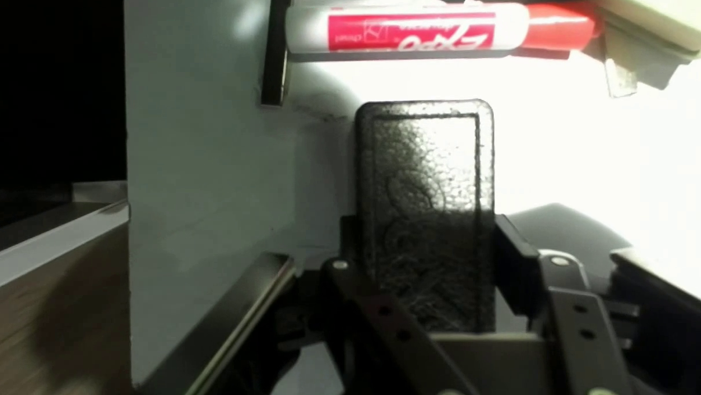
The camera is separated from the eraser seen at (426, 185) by 15.0cm.
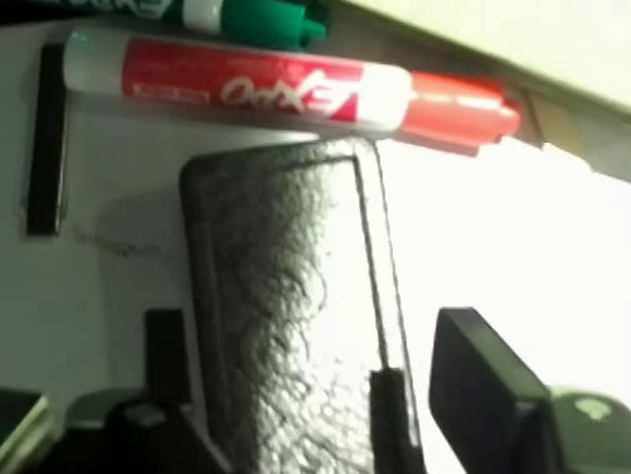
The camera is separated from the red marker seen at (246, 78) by 24.4cm.
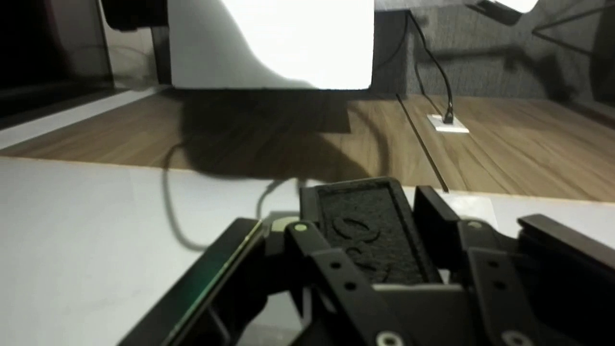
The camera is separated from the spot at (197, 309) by 8.5cm.
